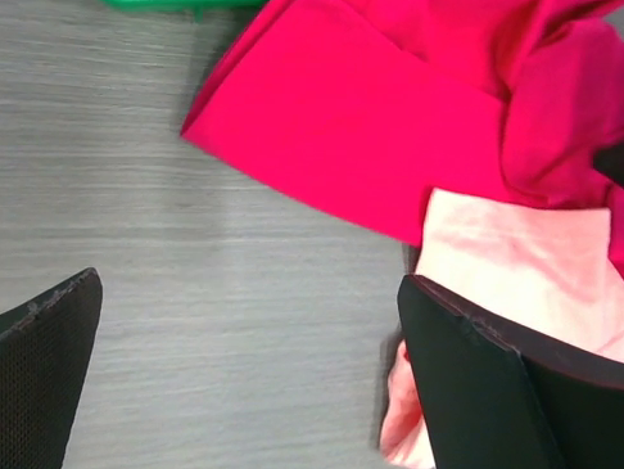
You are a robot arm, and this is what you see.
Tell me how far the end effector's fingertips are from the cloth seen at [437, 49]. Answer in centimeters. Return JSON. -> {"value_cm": 26.8}
